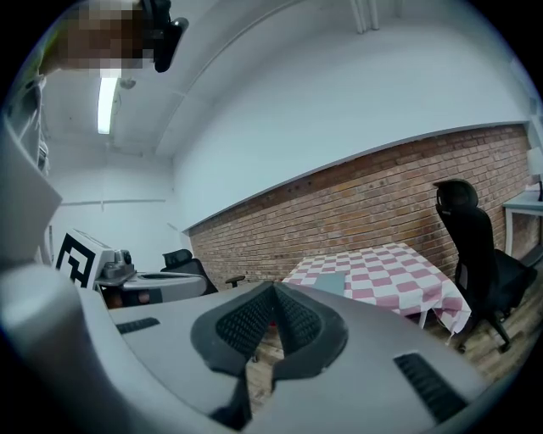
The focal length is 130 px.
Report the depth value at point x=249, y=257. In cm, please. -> approximately 148.0 centimetres
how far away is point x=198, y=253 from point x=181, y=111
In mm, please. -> approximately 2527 millimetres
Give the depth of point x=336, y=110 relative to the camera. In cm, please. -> approximately 74.7 centimetres
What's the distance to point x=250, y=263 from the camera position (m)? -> approximately 1.473 metres
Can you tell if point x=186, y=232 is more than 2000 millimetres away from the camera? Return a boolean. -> true
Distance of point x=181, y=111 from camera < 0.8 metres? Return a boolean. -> false
